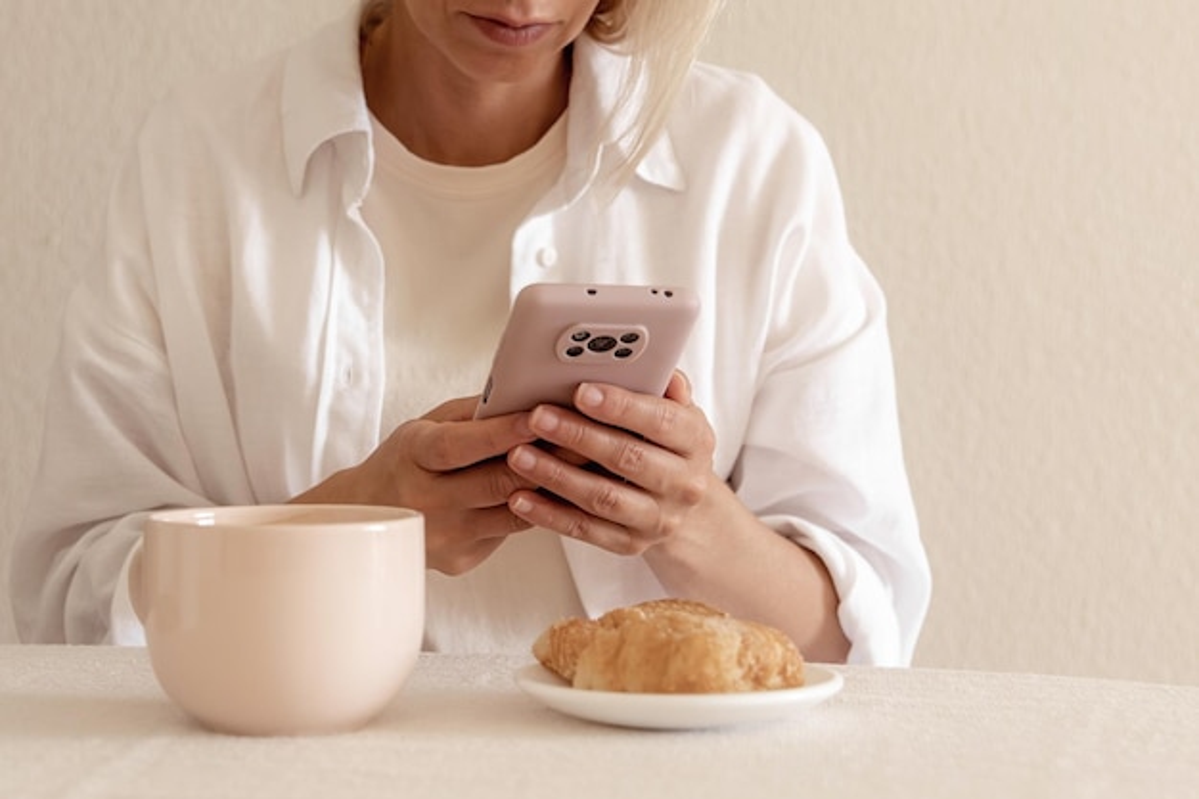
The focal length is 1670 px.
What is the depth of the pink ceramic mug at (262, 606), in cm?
62.8
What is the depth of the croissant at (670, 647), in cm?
66.3
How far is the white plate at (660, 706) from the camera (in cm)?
63.9
